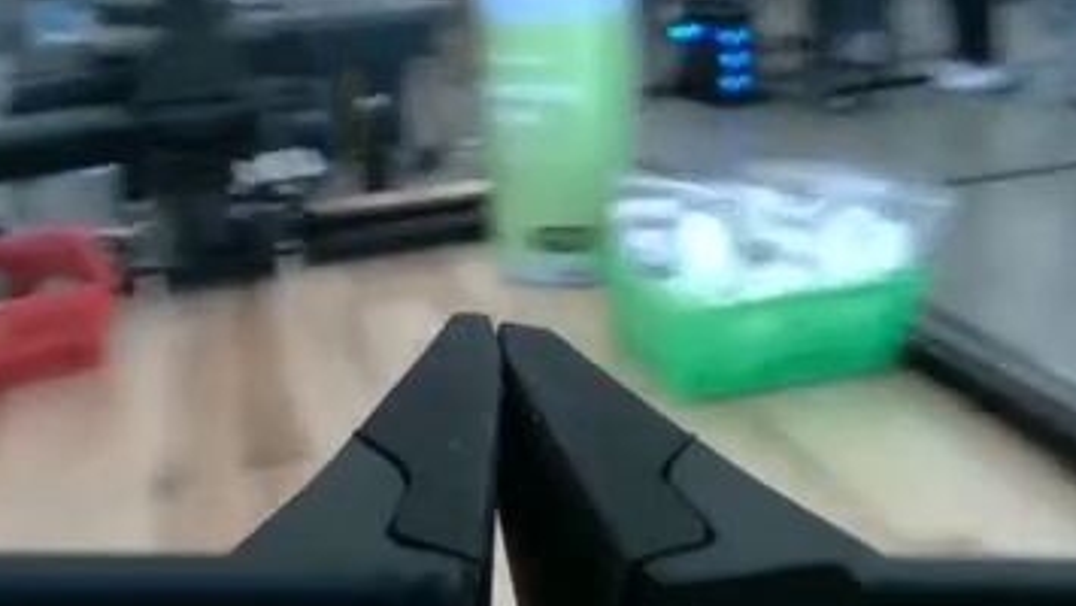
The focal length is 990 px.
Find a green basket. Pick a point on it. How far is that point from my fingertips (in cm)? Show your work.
Where the fingertips would meet: pixel (495, 354), depth: about 10.9 cm
Green basket: pixel (725, 349), depth: about 50.9 cm
Forward = object depth - fingertip depth = 50.9 - 10.9 = 40.0 cm
Right of the fingertips: about 15.8 cm
Down from the fingertips: about 6.6 cm
Straight-line distance = sqrt(forward^2 + right^2 + down^2) = sqrt(40.0^2 + 15.8^2 + 6.6^2) = 43.5 cm
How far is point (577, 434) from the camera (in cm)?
7.6
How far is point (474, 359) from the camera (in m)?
0.091
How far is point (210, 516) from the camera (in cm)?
45.1
